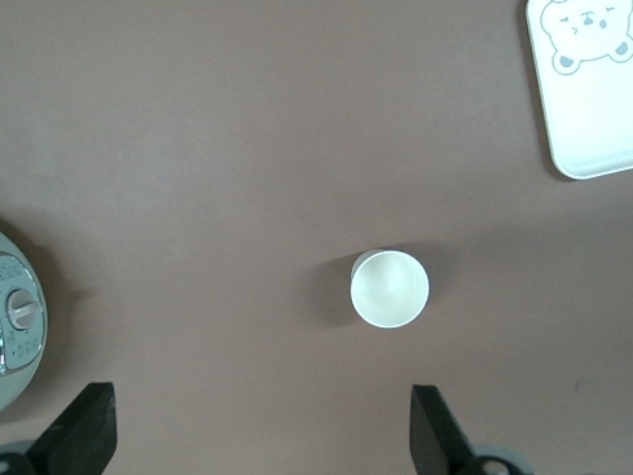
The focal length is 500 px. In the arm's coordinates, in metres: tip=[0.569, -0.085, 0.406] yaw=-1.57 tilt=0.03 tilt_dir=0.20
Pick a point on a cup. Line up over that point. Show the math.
Cup: pixel (388, 281)
Where the gripper would land: (288, 255)
Error right in the image ≈ 0.105 m
Error up in the image ≈ -0.021 m
Image right, in the arm's axes = (cos(yaw), sin(yaw)) = (cos(-1.57), sin(-1.57)) = (0.001, -1.000)
Image up, in the arm's axes = (-sin(yaw), cos(yaw)) = (1.000, 0.001)
Move = error right · image right + error up · image up = 0.105 · (0.001, -1.000) + (-0.021) · (1.000, 0.001) = (-0.021, -0.105) m
Goal = tip + move = (0.569, -0.085) + (-0.021, -0.105) = (0.548, -0.190) m
Distance to move = √((-0.021)² + (-0.105)²) = 0.107 m
Lined up to begin with (within 0.02 m)? 0.107 ≥ 0.02, so no
